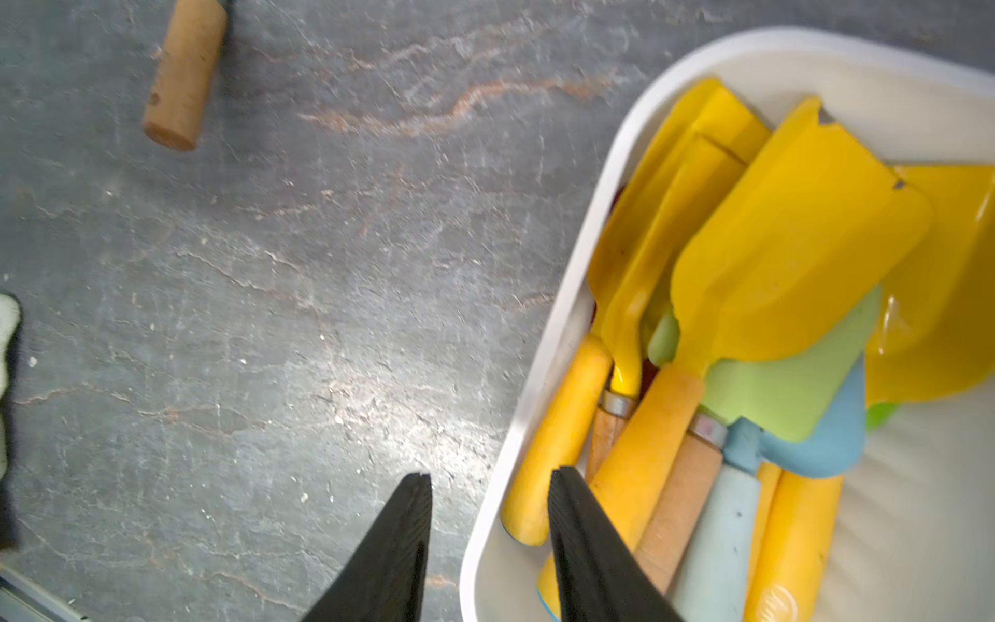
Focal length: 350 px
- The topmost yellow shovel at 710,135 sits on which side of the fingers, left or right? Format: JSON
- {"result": "right"}
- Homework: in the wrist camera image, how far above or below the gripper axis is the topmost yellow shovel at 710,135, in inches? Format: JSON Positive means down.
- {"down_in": -3.2}
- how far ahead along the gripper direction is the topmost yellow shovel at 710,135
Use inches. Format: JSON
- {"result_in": 3.1}
